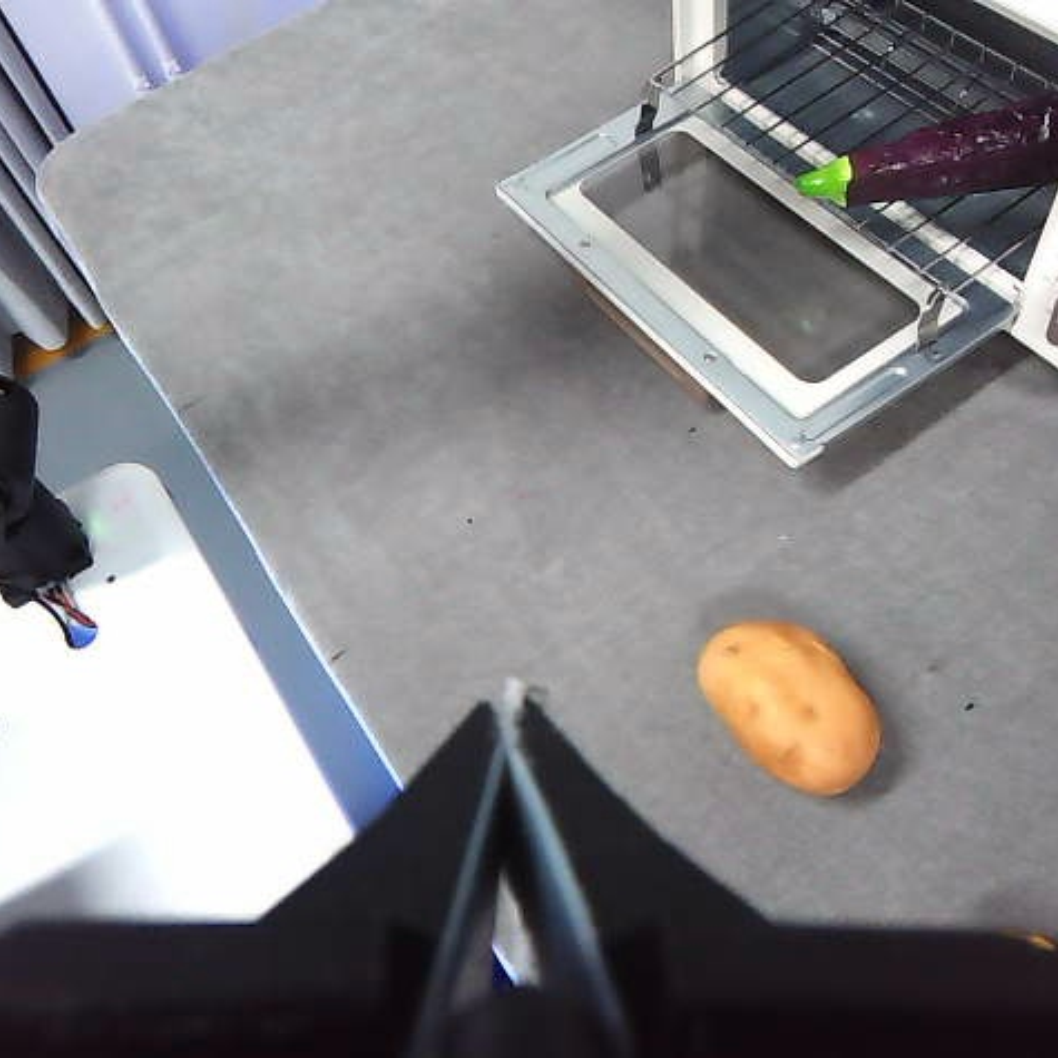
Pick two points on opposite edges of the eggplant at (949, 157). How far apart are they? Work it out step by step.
Real size ≈ 4.0 cm
Edges: (941, 121), (959, 197)
Size in pixels = √((959 - 941)² + (197 - 121)²) = 78 px
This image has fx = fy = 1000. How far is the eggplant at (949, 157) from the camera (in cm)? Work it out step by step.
Distance = focal length × real size / size in pixels = 1000 × 4.0 / 78 = 51.3 cm
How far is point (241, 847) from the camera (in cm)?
50.8
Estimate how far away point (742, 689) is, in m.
0.468
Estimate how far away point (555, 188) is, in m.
0.660
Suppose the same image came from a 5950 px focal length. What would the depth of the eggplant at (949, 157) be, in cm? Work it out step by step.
Distance = focal length × real size / size in pixels = 5950 × 4.0 / 78 = 305.1 cm
